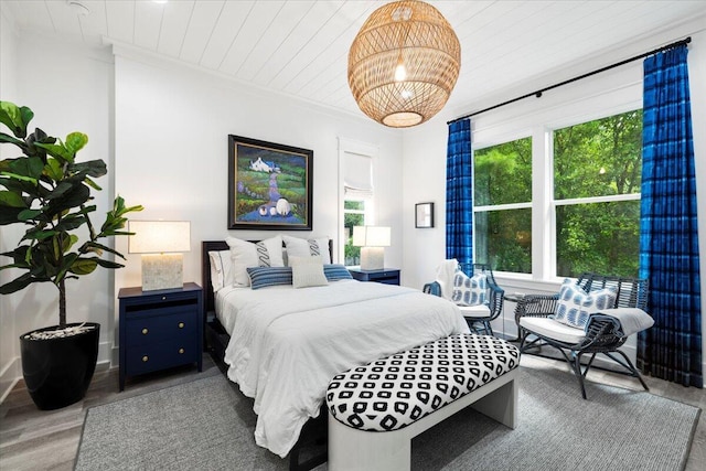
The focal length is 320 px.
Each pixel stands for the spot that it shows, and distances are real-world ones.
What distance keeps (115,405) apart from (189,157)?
7.43 ft

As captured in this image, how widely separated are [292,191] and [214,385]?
226 centimetres

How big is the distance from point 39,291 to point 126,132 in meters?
1.56

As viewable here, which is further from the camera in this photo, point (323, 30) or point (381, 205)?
point (381, 205)

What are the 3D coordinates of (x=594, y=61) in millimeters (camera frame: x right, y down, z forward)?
(2355, -1703, 3127)

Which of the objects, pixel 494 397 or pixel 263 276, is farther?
pixel 263 276

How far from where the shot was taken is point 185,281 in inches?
129

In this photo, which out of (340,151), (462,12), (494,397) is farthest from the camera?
(340,151)

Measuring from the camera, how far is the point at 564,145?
3.53m

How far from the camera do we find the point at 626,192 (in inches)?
121

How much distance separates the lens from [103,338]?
2.98m

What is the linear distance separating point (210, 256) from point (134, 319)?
3.03 feet

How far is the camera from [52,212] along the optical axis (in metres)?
2.18

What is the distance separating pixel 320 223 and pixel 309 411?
2.82m

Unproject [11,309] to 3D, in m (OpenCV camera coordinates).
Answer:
(-2.78, 0.60, 2.61)

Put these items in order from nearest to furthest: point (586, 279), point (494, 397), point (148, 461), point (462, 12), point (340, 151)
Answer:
point (148, 461) → point (494, 397) → point (462, 12) → point (586, 279) → point (340, 151)

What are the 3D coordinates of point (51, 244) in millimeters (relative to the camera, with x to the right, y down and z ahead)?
(-2141, 63, 2271)

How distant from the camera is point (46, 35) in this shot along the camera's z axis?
2754 millimetres

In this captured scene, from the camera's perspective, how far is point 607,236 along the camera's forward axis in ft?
10.5

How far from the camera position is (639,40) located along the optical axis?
2842 millimetres

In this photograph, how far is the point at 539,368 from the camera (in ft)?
9.41

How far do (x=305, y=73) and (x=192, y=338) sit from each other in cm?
282

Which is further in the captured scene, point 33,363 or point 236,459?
point 33,363
